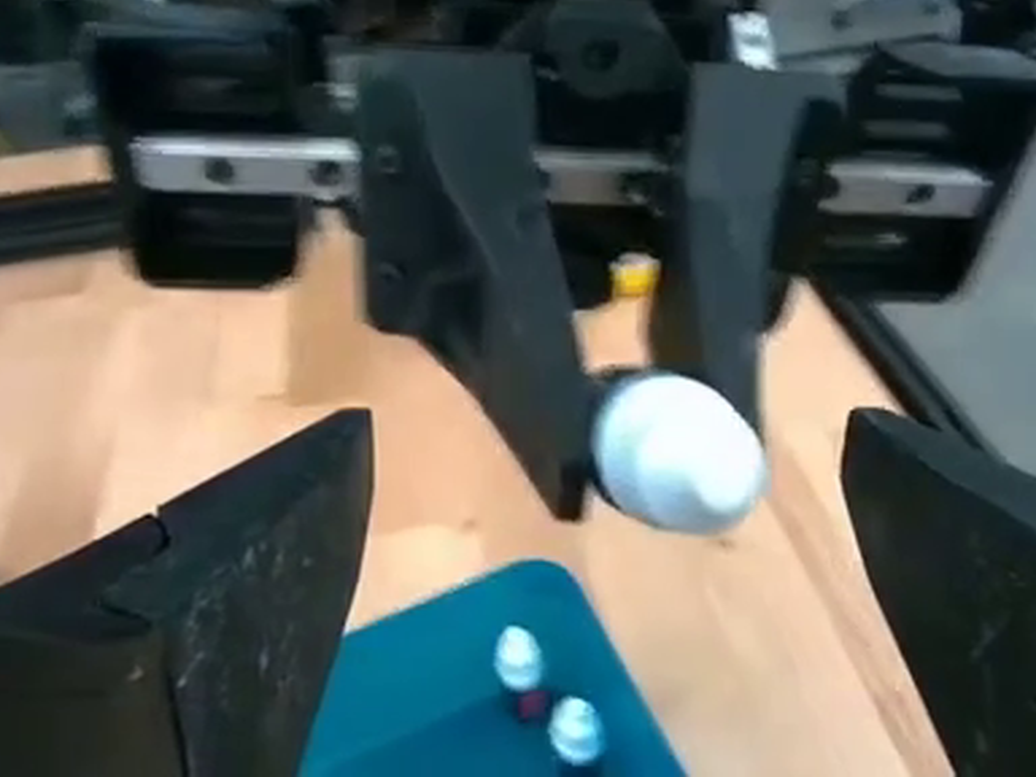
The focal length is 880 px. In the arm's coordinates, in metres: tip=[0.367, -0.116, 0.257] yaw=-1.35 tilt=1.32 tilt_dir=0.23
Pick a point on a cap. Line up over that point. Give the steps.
Cap: at (681, 457)
Where the gripper would land: (617, 452)
Offset right in the image ≈ 0.006 m
Offset up in the image ≈ -0.008 m
Image right, in the arm's axes = (cos(yaw), sin(yaw)) = (cos(-1.35), sin(-1.35)) = (0.219, -0.976)
Image up, in the arm's axes = (-sin(yaw), cos(yaw)) = (0.976, 0.219)
Move = offset right × image right + offset up × image up = 0.006 × (0.219, -0.976) + (-0.008) × (0.976, 0.219) = (-0.006, -0.008) m
Target = tip + move = (0.367, -0.116) + (-0.006, -0.008) = (0.361, -0.124) m
Length of the move = √((-0.006)² + (-0.008)²) = 0.010 m
Already lined up (within 0.02 m)? 0.010 < 0.02, so yes
